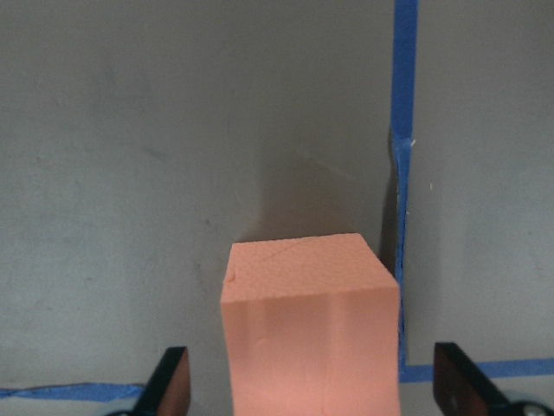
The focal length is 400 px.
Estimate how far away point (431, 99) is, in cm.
17.3
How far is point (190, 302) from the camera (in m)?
0.190
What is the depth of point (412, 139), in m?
0.176
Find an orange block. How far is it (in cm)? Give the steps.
Pixel: (310, 303)
Edges: (224, 326), (397, 324)
Apparent span = √((397 - 224)² + (326 - 324)²) = 173 px
Real span ≈ 5.6 cm
Distance from the camera = focal length × real span / apparent span = 400 × 5.6 / 173 = 12.9 cm
